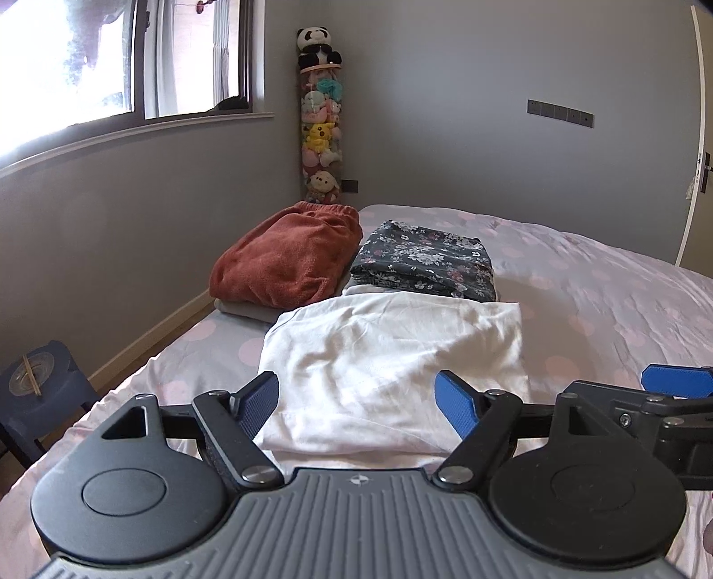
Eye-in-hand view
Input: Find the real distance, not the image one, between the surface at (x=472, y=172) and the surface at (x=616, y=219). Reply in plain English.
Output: It's about 3 feet.
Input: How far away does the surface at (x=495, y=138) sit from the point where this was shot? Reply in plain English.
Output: Roughly 6 feet from the viewpoint.
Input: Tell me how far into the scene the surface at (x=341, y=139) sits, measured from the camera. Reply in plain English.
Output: 7 feet.
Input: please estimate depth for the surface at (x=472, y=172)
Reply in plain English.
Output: 6 feet.
